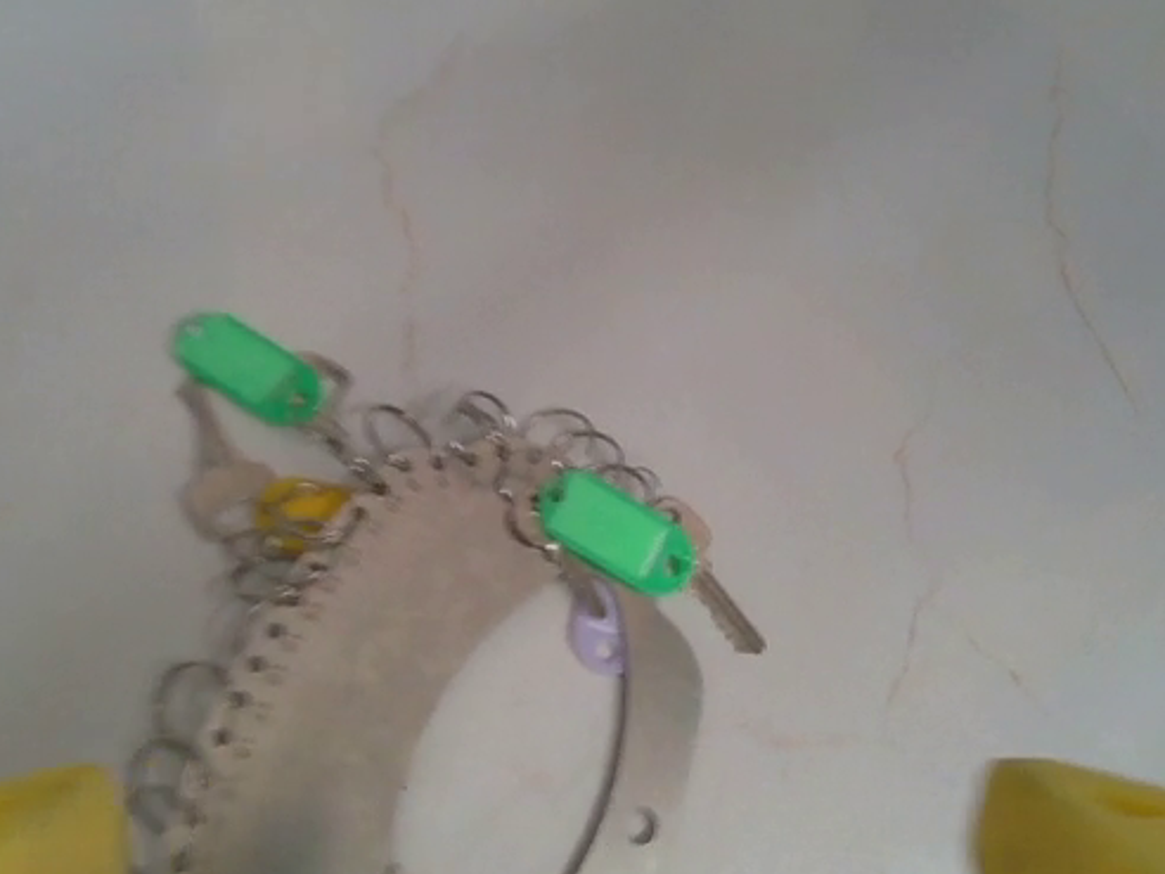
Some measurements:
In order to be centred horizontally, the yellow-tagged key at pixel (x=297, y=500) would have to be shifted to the right.
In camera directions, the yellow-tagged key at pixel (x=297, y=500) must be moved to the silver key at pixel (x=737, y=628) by 13cm right, 4cm down and 1cm forward.
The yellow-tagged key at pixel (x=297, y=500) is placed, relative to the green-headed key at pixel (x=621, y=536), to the left in this shot.
